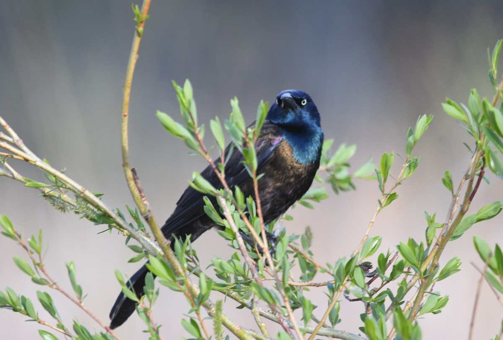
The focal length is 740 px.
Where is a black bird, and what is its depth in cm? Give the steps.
Location: (274, 186)
Endpoints: (111, 309), (319, 114)
Apparent size = sqrt((319 - 111)**2 + (309 - 114)**2) = 285 px
Actual size ~ 25.0 cm
Distance from the camera = focal length * actual size / apparent size = 740 * 25.0 / 285 = 64.9 cm
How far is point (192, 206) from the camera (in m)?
0.643
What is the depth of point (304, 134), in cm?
66.4
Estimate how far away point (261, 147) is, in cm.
64.6
